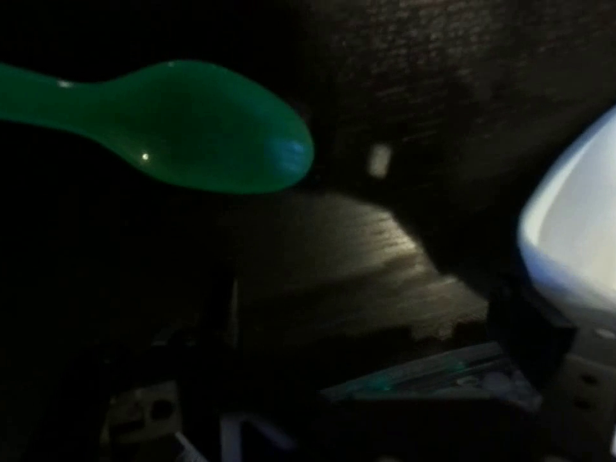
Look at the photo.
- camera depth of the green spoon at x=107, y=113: 0.107 meters.
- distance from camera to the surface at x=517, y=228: 0.171 meters.
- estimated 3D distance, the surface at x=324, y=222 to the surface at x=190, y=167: 0.051 meters.
